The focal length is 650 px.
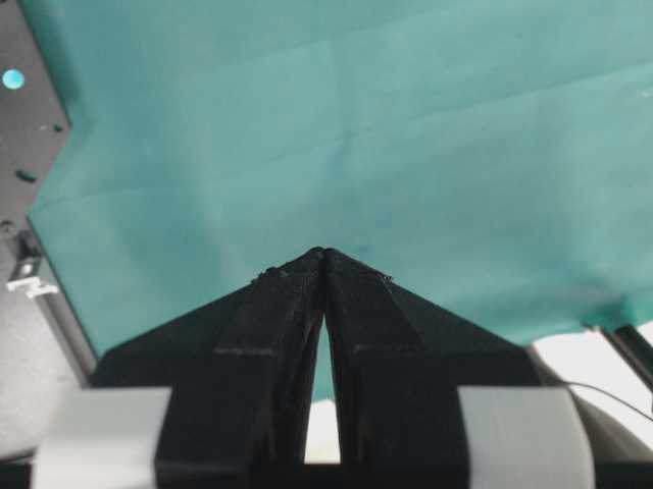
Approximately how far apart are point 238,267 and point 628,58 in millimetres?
330

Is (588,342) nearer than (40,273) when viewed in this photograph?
No

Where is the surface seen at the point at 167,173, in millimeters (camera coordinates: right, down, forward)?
(-103, -46, 450)

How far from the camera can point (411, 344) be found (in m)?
0.096

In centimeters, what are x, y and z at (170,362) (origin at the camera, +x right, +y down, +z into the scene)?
(-2.0, 1.7, 9.0)

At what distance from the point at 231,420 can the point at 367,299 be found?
0.142ft

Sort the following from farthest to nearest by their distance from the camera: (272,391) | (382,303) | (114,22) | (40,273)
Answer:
1. (40,273)
2. (114,22)
3. (382,303)
4. (272,391)

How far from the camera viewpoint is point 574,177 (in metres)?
0.519

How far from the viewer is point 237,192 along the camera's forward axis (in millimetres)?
467

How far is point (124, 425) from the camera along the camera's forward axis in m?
0.074

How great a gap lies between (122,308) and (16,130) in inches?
6.17

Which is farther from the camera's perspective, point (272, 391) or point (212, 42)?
point (212, 42)

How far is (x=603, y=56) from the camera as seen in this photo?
0.473 metres

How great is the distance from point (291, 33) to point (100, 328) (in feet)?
0.868

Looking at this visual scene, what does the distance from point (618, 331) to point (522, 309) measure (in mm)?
108

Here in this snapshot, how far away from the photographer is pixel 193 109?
0.432 metres

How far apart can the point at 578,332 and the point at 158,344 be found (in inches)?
22.67

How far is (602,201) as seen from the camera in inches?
21.09

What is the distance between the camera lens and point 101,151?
43.3 cm

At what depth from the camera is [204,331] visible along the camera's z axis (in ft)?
0.334

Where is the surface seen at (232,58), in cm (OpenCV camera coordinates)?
(-5.5, -11.7, 42.0)

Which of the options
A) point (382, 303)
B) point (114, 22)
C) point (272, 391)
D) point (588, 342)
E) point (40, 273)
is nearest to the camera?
point (272, 391)

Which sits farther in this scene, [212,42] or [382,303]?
[212,42]
